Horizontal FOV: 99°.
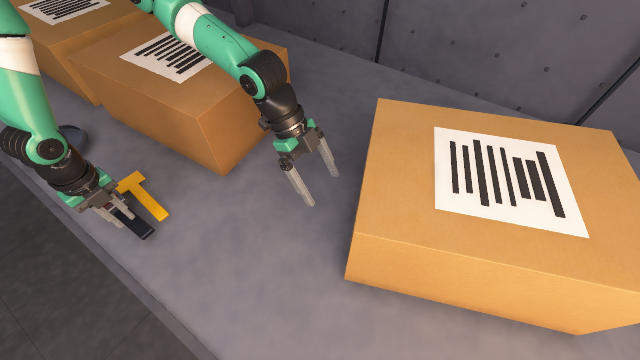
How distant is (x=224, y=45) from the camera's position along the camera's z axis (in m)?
0.42

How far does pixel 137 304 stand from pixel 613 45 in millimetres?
2064

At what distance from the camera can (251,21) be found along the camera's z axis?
1372 mm

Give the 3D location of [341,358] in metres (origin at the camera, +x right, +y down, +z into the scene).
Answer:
(0.042, 0.347, 0.534)

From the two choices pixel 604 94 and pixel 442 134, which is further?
pixel 604 94

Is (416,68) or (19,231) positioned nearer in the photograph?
(416,68)

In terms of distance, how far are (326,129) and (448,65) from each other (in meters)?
0.57

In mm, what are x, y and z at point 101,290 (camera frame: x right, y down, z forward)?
(-1099, 556, 1384)

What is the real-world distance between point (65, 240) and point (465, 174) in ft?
6.64

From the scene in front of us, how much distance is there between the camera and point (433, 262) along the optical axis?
45.0cm

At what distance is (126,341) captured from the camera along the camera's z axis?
4.100 feet

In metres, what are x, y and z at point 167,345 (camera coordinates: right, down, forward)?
(-0.687, 0.745, 1.240)

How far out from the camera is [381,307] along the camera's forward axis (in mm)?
589

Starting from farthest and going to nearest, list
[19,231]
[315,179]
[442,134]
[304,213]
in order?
1. [19,231]
2. [315,179]
3. [304,213]
4. [442,134]

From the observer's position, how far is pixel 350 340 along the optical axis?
553 millimetres

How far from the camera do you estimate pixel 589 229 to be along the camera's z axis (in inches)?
17.07

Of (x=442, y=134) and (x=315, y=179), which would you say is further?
(x=315, y=179)

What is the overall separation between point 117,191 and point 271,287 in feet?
1.58

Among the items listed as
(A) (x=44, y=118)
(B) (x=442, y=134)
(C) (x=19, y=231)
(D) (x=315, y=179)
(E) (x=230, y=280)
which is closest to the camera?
(A) (x=44, y=118)

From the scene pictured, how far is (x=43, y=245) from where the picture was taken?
60.22 inches

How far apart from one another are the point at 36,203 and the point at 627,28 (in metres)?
2.80

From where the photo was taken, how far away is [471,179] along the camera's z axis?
0.49 meters

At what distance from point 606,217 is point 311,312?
1.798 feet
